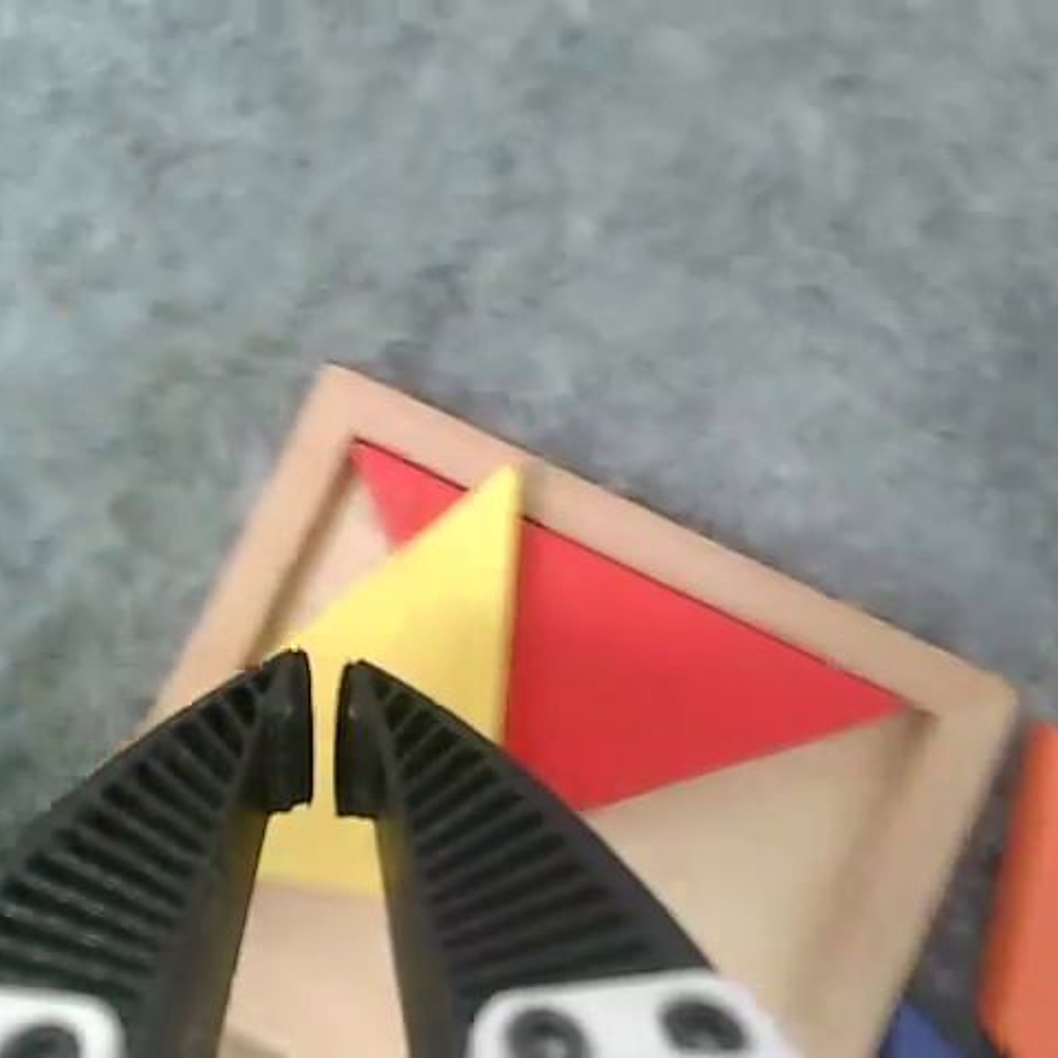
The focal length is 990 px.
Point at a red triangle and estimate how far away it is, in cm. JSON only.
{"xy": [644, 688], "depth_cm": 16.5}
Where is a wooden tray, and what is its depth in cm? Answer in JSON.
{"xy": [801, 860], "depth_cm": 16.6}
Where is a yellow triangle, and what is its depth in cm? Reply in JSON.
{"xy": [428, 616], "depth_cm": 16.9}
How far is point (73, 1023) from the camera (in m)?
0.07
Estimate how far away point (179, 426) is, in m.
0.19
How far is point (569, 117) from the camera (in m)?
0.19
